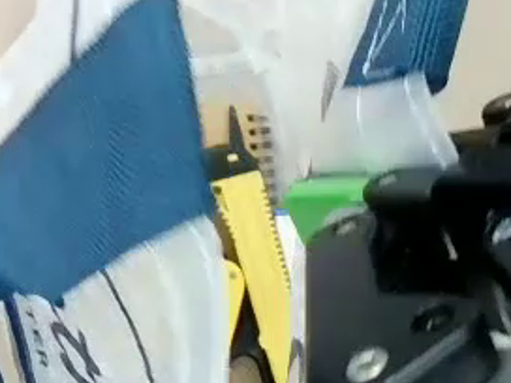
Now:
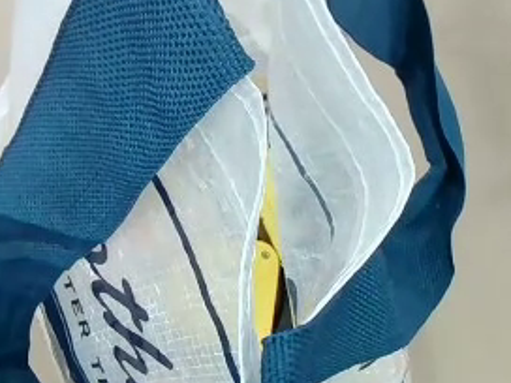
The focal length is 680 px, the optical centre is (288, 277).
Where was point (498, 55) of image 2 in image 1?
[475, 90]
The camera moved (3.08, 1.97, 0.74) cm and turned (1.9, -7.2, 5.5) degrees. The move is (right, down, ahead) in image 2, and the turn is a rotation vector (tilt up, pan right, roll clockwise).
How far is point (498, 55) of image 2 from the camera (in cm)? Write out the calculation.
In image 1: (475, 90)
Lens distortion: too large to triangulate
Depth ≈ 41.6 cm
